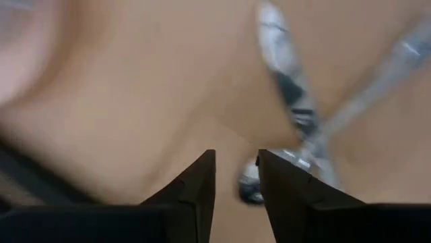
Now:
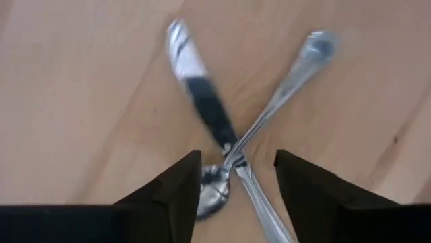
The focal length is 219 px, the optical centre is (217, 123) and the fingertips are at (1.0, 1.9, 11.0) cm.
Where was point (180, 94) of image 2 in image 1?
[264, 74]
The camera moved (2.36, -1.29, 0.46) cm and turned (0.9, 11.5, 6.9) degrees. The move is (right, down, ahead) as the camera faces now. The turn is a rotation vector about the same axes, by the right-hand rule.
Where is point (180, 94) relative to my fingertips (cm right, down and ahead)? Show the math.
In image 1: (264, 74)
Lens distortion: small
Corrected for the turn = (264, 74) rotated by (-0.9, -11.5, -6.9) degrees = (214, 76)
Parallax in x = 214 − 180 = 34 px
Pixels from centre = 214 − 217 = -3 px
Depth = (focal length × move right − pixels from centre × move ahead) / parallax = (219 × 2.36 − (-3) × 0.46) / 34 = (516.84 − (-1.38)) / 34 = 518.22 / 34 = 15.2 cm
Right of the camera = (x − centre x) × depth / focal length = (180 − 217) × 15.2 / 219 = -2.6 cm
Down from the camera = (y − centre y) × depth / focal length = (94 − 123) × 15.2 / 219 = -2.0 cm
From the fingertips = (right, down, depth) − fingertips = (-2.6, -2.0, 15.2) − (1.0, 1.9, 11.0) = (-3.6, -3.9, 4.2) cm
Would closing now pinch that exact spot? no
